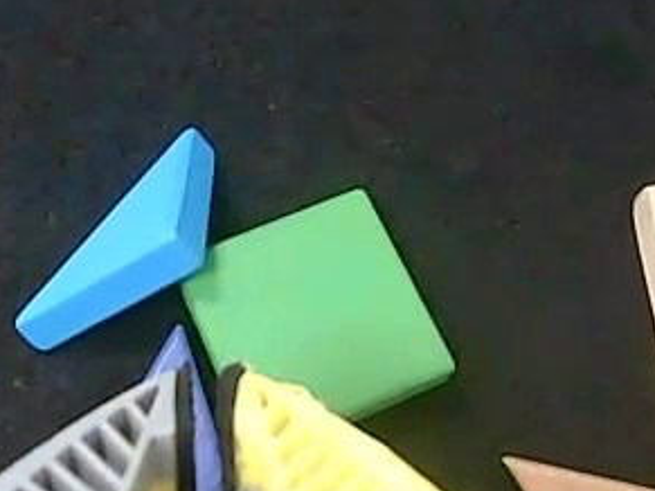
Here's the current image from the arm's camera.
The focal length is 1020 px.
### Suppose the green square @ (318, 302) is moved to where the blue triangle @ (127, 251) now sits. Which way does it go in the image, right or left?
left

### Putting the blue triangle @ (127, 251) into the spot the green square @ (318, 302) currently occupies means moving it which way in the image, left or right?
right

